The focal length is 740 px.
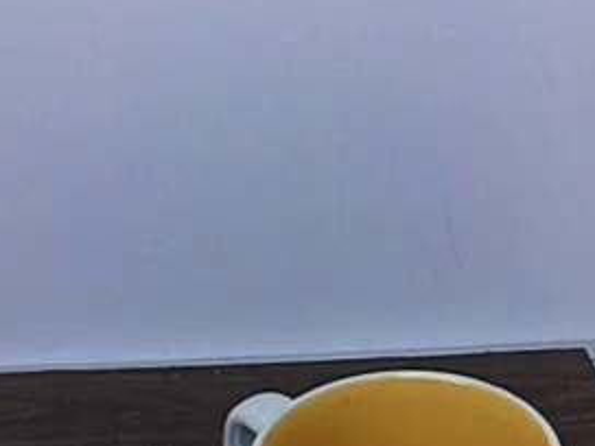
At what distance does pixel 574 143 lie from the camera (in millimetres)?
456

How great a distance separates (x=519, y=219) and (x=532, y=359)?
9.3 centimetres

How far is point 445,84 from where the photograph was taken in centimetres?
45.2

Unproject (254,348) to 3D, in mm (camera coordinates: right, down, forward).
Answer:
(-30, 86, 511)

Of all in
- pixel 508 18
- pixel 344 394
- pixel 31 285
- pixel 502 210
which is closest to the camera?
pixel 344 394

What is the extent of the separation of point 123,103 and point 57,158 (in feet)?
0.195

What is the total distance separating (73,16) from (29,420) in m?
0.255

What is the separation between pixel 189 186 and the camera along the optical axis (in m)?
0.483

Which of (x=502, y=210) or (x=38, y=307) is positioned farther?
(x=38, y=307)

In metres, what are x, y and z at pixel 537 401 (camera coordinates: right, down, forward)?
(0.141, 0.104, 0.413)

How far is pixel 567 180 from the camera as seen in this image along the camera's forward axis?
0.464m

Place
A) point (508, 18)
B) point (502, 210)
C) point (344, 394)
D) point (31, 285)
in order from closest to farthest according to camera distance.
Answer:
point (344, 394) → point (508, 18) → point (502, 210) → point (31, 285)

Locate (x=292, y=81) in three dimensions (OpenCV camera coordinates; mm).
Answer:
(-4, -88, 459)

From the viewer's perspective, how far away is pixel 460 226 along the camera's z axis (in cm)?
47.7

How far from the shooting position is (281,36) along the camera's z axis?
0.451m

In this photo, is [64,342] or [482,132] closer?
[482,132]

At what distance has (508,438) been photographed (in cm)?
20.9

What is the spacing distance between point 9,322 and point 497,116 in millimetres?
373

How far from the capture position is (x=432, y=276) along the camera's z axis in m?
0.489

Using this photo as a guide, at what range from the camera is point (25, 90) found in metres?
0.472

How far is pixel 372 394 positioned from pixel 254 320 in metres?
0.283

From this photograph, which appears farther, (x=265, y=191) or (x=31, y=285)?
(x=31, y=285)

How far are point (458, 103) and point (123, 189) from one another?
0.730 feet
